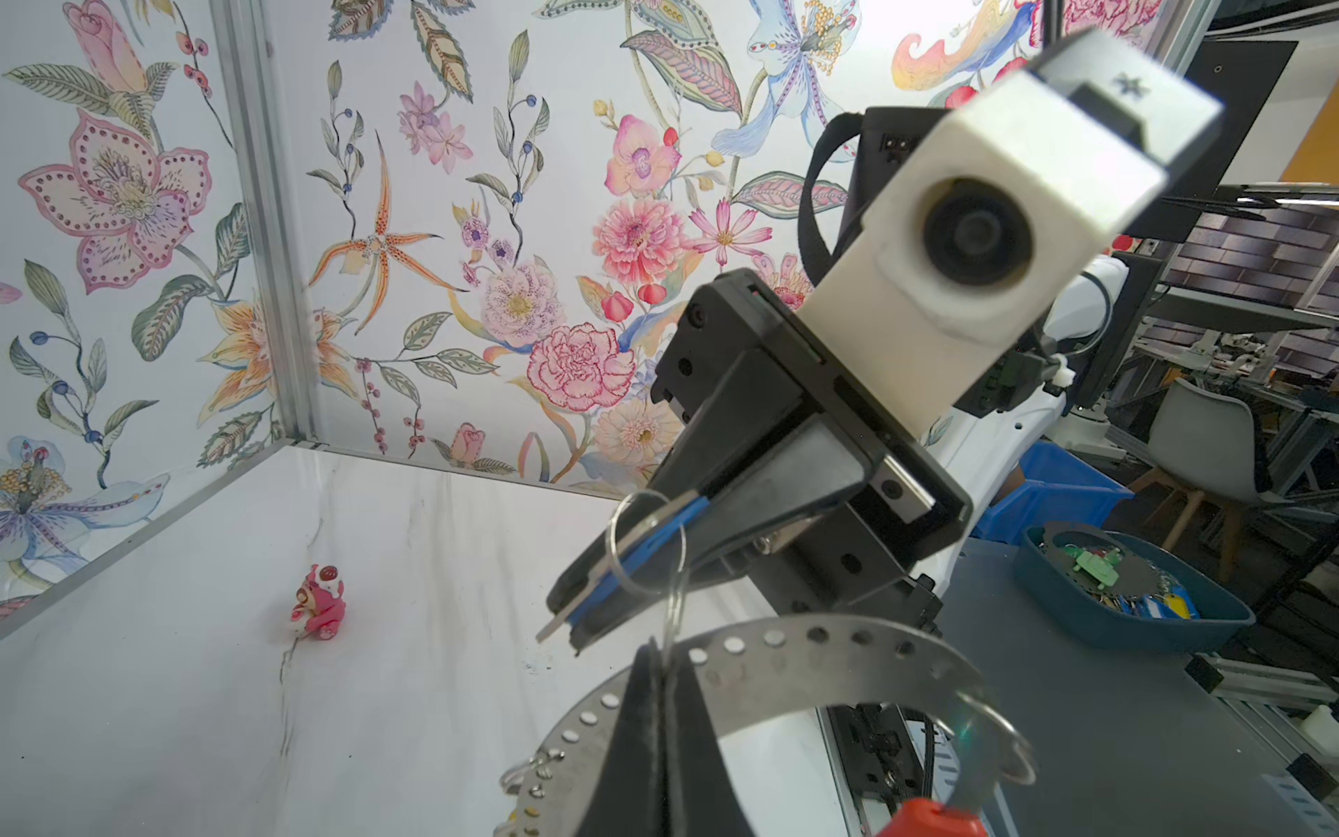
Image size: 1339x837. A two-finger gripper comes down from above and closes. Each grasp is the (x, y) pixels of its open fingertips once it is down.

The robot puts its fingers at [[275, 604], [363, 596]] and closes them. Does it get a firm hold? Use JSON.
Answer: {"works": true}

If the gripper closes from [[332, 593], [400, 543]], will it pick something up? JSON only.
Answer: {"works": false, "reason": "finger_hits_object"}

